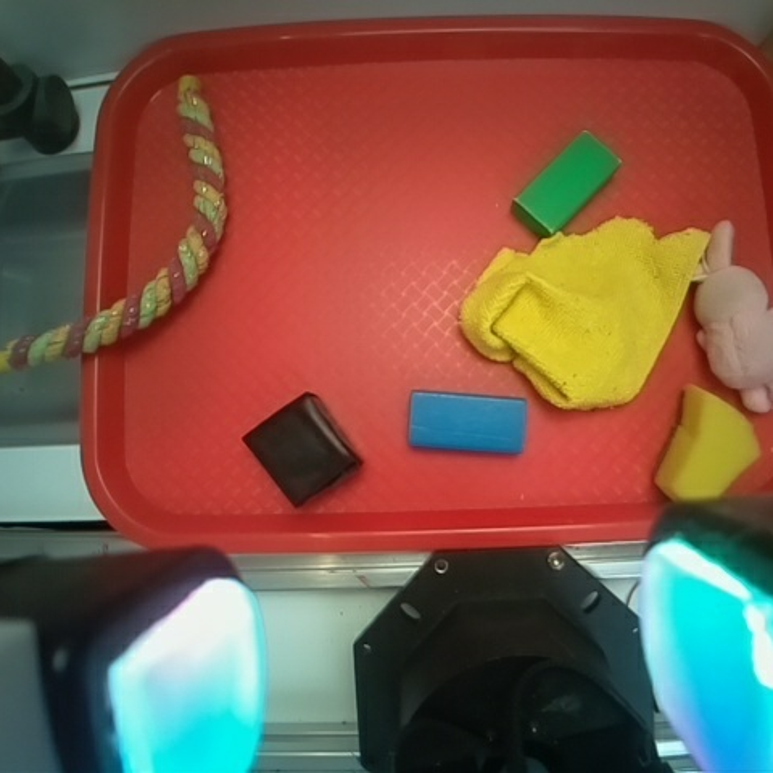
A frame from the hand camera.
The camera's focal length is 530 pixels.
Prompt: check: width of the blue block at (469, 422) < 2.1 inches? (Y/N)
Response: Y

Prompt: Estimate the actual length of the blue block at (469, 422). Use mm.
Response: 63 millimeters

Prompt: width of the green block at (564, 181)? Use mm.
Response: 31 millimeters

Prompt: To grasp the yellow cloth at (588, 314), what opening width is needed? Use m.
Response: 0.106 meters

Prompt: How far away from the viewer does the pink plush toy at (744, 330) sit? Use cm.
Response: 28.9 centimeters

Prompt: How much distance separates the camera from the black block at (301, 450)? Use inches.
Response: 11.0 inches

